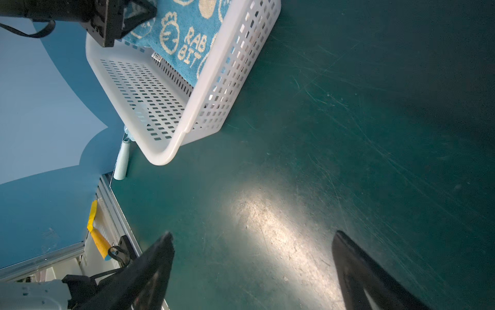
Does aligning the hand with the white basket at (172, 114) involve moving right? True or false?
false

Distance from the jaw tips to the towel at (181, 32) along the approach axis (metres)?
0.258 metres

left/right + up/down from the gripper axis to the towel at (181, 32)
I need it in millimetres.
103 millimetres left, 111 millimetres up

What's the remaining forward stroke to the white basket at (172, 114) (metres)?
0.202 metres

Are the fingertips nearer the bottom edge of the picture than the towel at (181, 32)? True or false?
true

